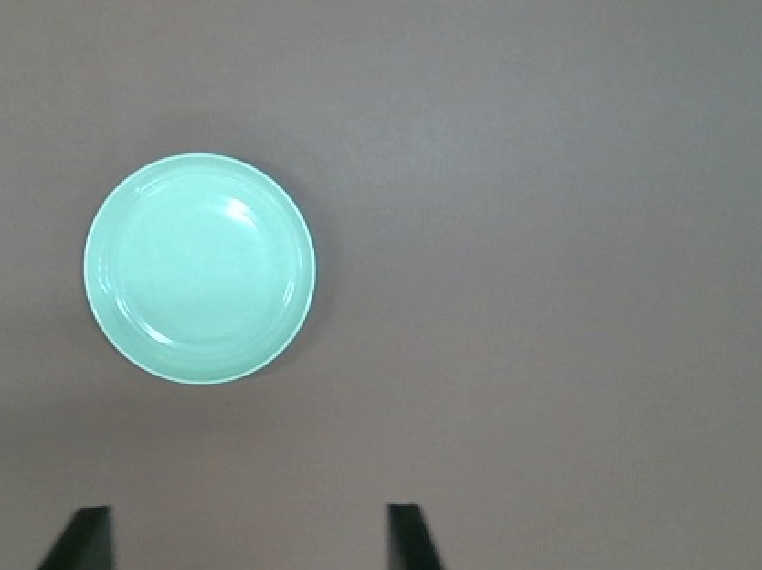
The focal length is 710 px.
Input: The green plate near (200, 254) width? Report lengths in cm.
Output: roughly 19.7 centimetres
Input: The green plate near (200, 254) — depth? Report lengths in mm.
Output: roughly 622 millimetres
